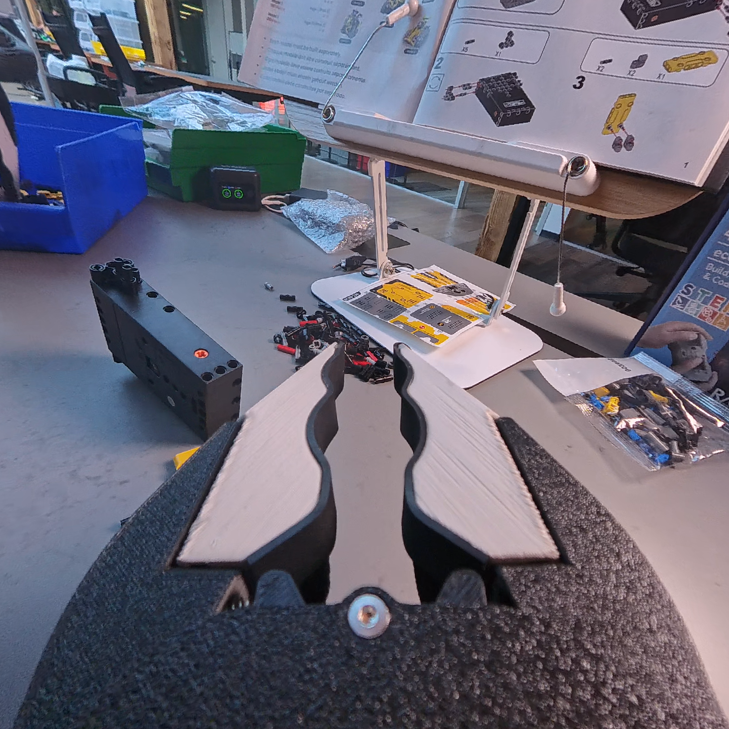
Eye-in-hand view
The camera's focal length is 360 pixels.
Q: How far is pixel (x=533, y=61) from where the picture was taken (cm)?
A: approximately 24.1 cm
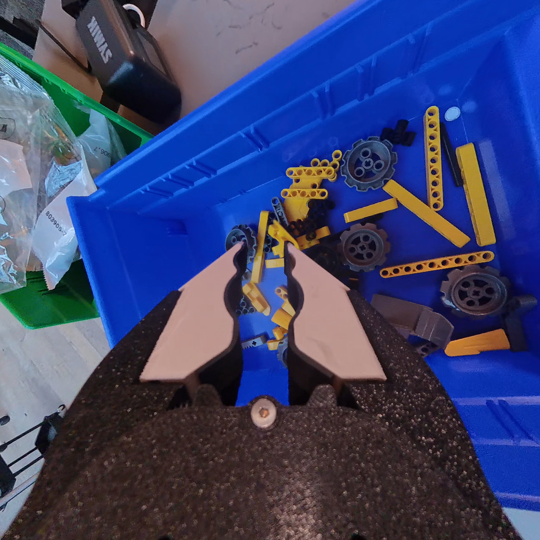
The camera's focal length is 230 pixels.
Q: How far is pixel (x=63, y=400) from where the picture was taken (cm)?
A: approximately 167.5 cm
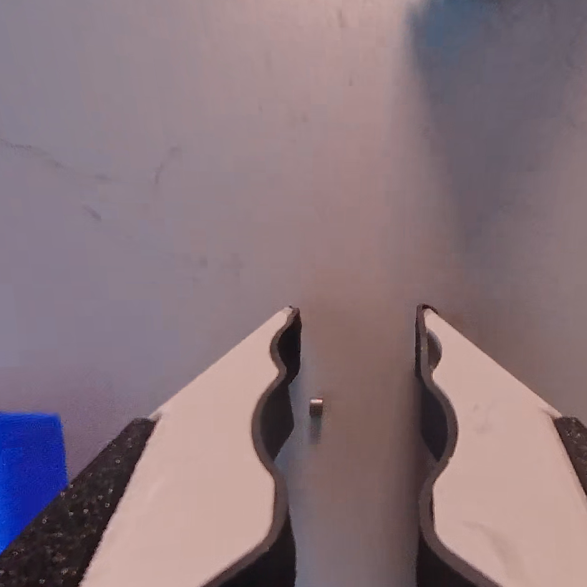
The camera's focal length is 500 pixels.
Q: How far is pixel (x=530, y=242) from where the picture was taken (cm)?
A: approximately 16.2 cm
